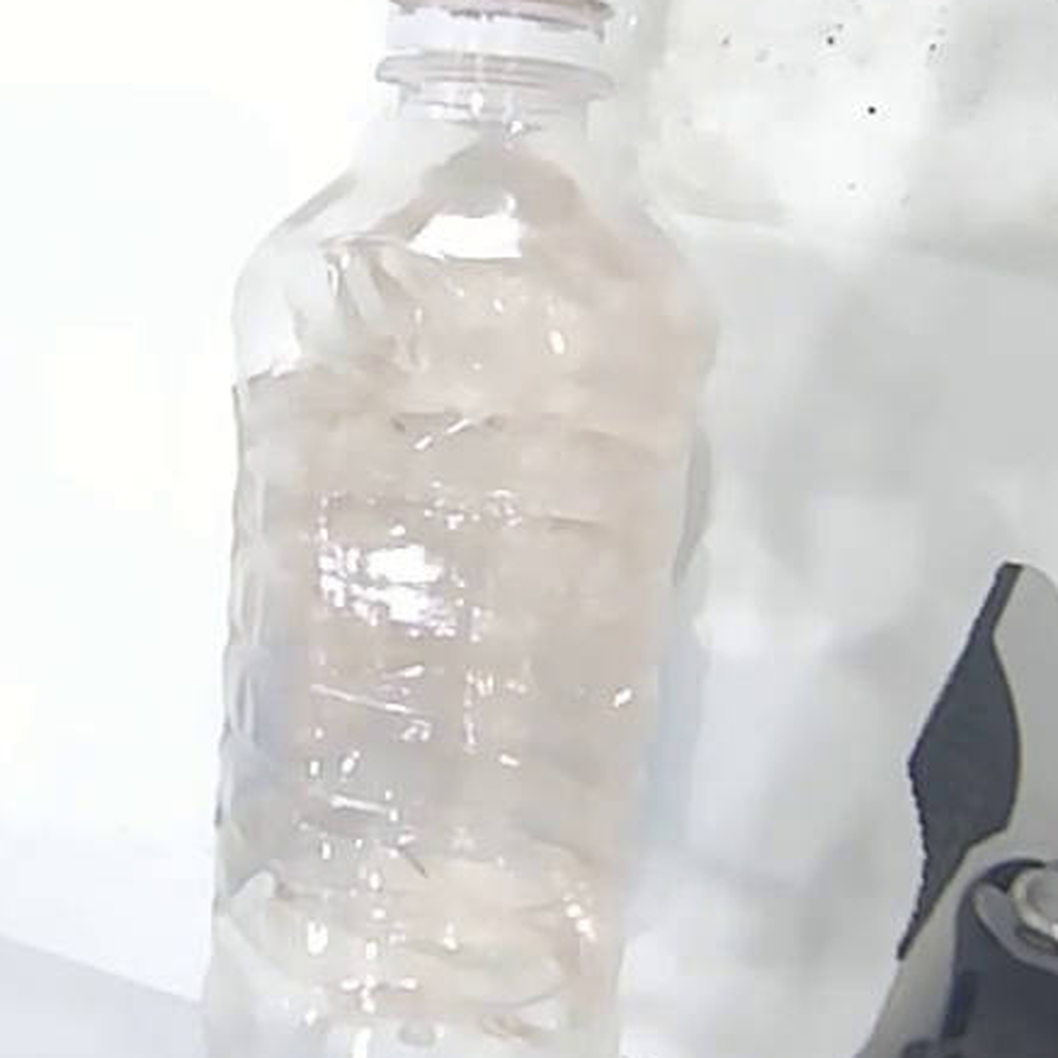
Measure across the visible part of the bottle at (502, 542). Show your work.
Real span ~ 5.8 cm
Edge pixels: (235, 530), (676, 550)
Span in the image = sqrt((676 - 235)**2 + (550 - 530)**2) = 441 px
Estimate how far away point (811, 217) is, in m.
0.178
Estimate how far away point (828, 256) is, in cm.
17.9
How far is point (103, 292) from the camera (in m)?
0.207
